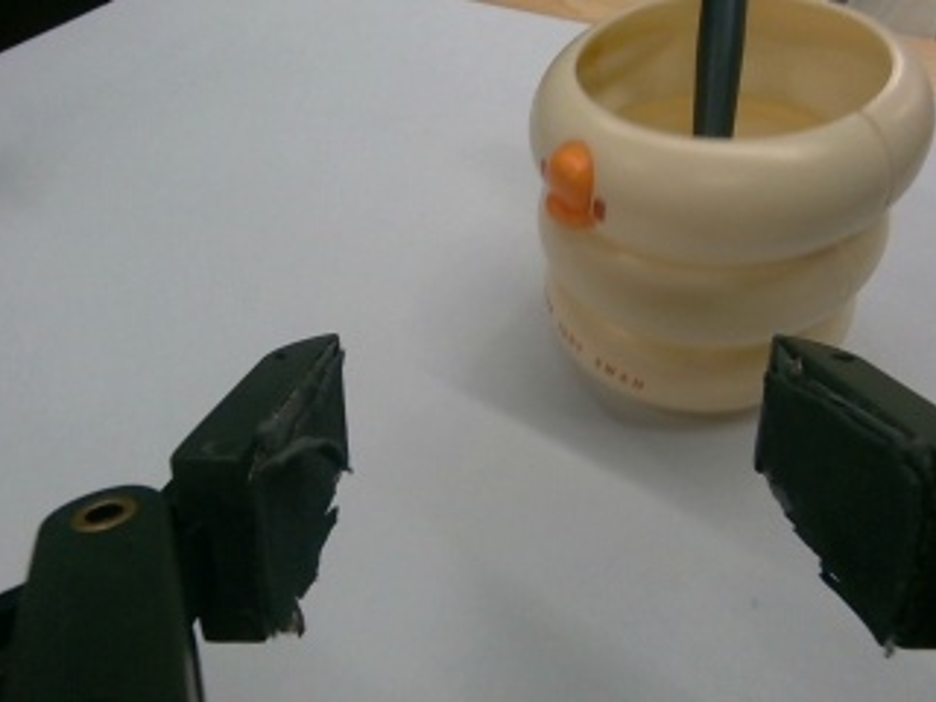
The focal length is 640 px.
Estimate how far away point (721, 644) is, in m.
0.167
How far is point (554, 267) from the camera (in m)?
0.199
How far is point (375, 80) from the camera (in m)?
0.392
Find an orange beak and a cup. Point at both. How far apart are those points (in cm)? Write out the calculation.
Orange beak: pixel (571, 182), depth ≈ 15.6 cm
Cup: pixel (729, 220), depth ≈ 14.3 cm
Gap across the image ≈ 3.6 cm
Depth gap = 15.6 - 14.3 = 1.3 cm
Total distance = √(gap across the image² + depth gap²) = √(3.6² + 1.3²) = 3.8 cm
